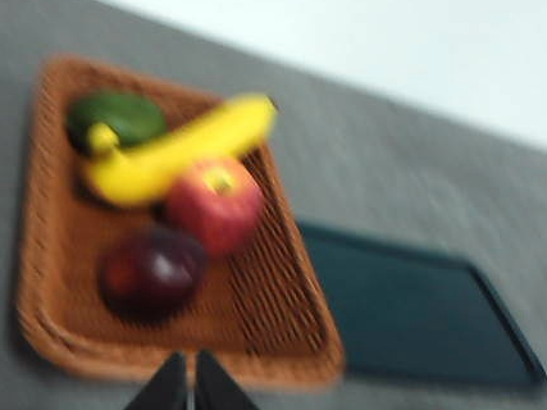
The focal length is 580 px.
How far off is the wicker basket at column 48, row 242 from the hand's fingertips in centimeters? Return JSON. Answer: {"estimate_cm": 21.6}
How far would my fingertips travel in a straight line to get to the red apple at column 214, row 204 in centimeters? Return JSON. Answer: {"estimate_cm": 27.6}
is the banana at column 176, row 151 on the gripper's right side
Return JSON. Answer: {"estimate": false}
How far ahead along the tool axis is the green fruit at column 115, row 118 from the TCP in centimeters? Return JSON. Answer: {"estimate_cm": 34.1}
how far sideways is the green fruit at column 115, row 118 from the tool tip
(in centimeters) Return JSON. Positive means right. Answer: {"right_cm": -5.9}
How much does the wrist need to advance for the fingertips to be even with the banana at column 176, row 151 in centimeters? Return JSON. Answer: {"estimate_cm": 33.0}
